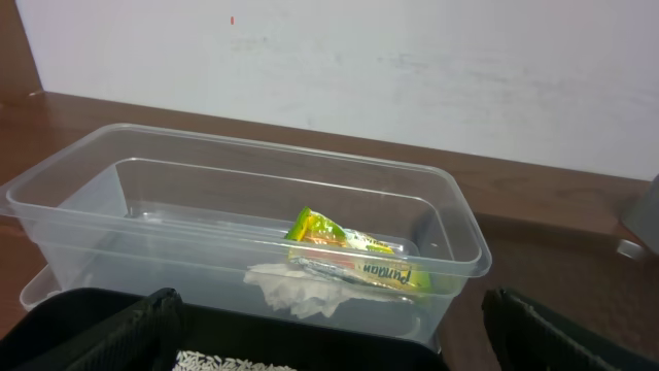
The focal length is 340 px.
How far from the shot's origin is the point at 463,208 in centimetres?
26.4

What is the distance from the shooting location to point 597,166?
62.1 cm

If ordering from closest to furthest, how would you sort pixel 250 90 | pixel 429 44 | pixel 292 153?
pixel 292 153 → pixel 429 44 → pixel 250 90

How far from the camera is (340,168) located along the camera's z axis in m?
0.315

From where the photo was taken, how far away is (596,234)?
0.444m

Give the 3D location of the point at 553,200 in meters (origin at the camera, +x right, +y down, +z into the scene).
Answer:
(0.345, 0.022, 0.518)

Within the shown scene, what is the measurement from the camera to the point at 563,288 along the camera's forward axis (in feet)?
1.144

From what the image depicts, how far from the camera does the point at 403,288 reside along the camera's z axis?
0.242m

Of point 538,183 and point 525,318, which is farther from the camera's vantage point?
point 538,183

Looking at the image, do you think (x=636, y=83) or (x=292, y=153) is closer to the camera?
(x=292, y=153)

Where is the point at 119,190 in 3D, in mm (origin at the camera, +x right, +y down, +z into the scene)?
(-205, 4, 321)

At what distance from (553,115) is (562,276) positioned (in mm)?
335

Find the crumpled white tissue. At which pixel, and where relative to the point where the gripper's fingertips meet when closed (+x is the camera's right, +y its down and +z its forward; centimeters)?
(299, 289), offset (-2.4, 4.4, 15.8)

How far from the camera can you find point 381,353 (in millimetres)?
229

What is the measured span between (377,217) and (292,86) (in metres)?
0.333

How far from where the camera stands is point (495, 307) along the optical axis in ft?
0.300

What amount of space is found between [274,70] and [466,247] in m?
0.456

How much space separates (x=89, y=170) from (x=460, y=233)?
1.015 feet
